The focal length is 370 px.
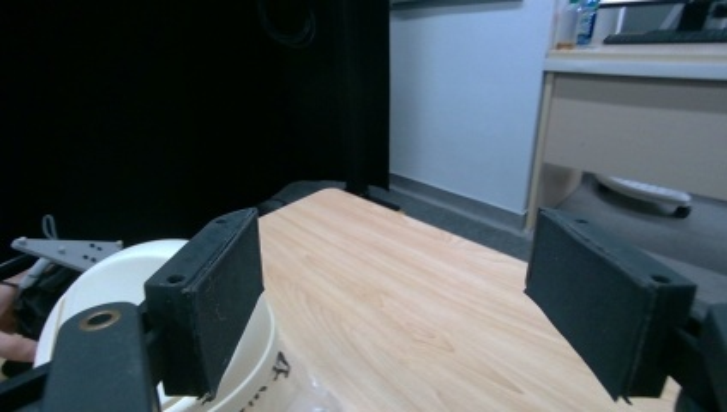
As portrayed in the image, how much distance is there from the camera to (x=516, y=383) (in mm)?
346

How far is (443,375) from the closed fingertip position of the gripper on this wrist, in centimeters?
30.0

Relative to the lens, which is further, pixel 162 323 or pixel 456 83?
pixel 456 83

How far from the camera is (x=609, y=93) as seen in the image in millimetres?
1219

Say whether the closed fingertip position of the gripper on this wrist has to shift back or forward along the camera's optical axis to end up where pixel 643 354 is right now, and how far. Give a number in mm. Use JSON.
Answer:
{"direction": "back", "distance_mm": 46}

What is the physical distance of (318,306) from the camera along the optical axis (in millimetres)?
460

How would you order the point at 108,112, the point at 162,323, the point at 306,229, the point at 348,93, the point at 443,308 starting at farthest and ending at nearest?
the point at 348,93 > the point at 108,112 > the point at 306,229 > the point at 443,308 > the point at 162,323

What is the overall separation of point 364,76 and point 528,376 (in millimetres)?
1413

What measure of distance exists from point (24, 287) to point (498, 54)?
1531 millimetres

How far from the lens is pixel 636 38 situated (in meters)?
1.289

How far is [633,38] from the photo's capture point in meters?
1.297

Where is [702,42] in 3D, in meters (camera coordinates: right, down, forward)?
(1.091, -0.529, 1.189)

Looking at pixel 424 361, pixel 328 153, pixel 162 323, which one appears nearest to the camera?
pixel 162 323

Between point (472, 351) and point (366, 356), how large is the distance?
4.32 inches

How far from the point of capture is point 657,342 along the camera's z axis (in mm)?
66

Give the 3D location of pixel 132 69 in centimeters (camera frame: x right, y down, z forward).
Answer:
(-68.3, -41.0, 110.1)

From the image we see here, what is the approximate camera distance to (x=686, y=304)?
63 millimetres

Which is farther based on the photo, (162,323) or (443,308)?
(443,308)

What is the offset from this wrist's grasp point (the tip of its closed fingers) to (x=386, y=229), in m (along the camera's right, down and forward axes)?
(0.031, 0.028, 0.497)

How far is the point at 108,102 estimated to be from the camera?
3.530 feet

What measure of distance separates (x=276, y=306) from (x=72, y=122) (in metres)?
0.962

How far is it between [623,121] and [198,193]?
1492mm

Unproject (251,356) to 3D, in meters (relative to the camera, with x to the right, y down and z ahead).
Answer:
(-0.065, 0.088, 0.218)

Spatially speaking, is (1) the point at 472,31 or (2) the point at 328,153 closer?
(1) the point at 472,31

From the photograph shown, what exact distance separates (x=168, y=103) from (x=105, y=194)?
345 millimetres

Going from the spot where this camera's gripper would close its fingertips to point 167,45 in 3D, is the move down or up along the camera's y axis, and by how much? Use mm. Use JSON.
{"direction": "up", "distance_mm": 514}

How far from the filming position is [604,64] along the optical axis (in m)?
1.185
